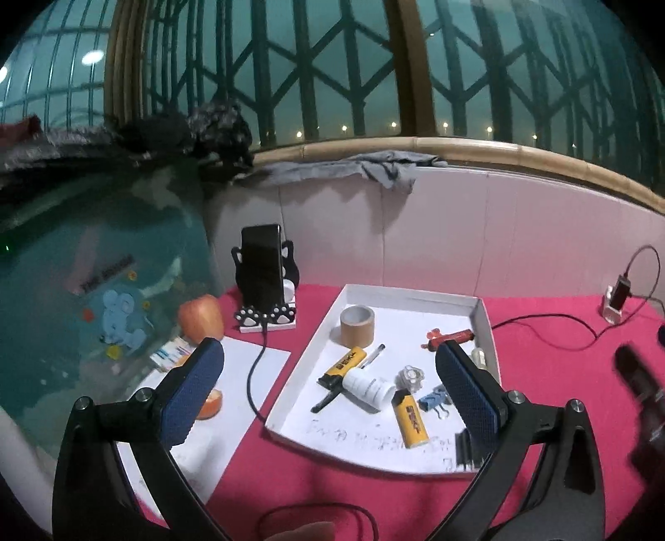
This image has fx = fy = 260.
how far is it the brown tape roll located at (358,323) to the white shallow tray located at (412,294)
~12.2 centimeters
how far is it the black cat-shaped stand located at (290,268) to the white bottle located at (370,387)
~28.1 centimeters
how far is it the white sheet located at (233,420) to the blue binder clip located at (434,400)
~25.4 centimeters
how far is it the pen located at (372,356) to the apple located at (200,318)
~27.1 centimeters
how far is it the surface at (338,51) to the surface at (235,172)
~44.2 centimeters
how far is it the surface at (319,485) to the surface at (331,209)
~43.6 centimeters
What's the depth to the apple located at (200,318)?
~36.7 centimeters
